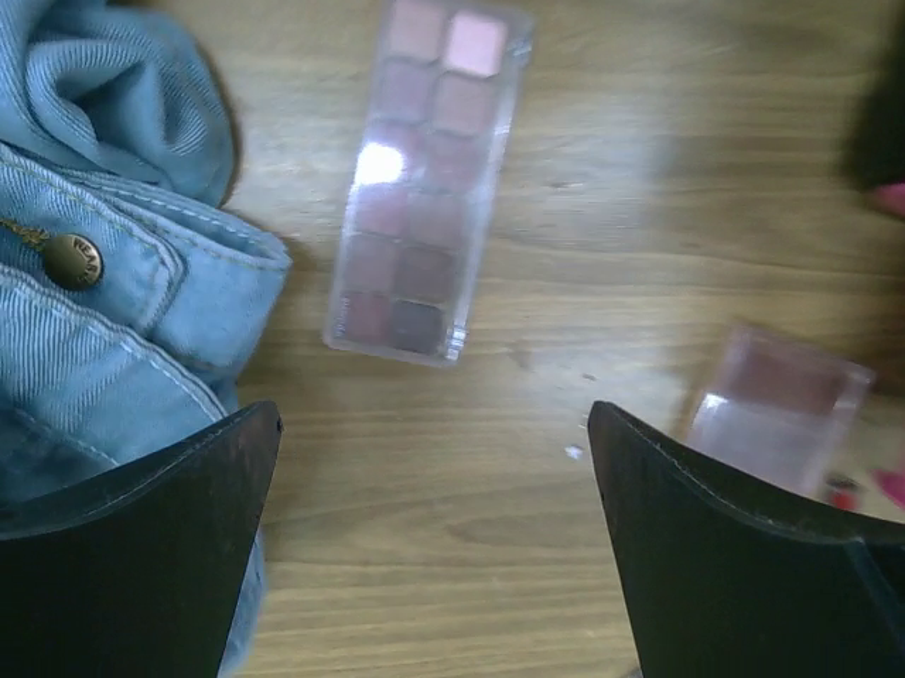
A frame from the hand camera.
Prompt: how far is the hand from the mauve palette at 450,55 at the finger tips
Response: 13.2cm

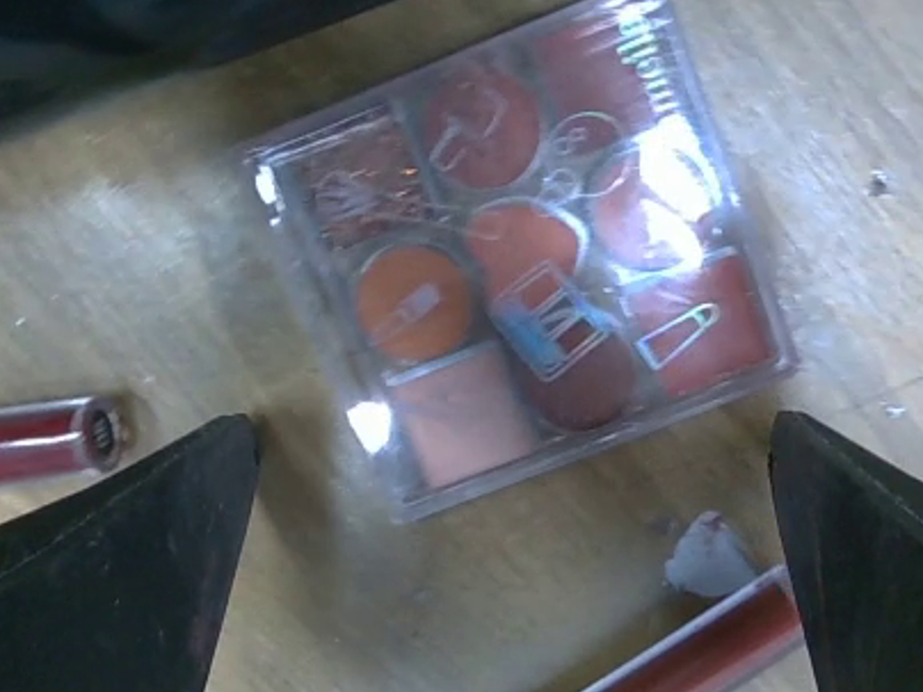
Prompt: how far is the hand from the small square palette at the finger tips
Response: 3.4cm

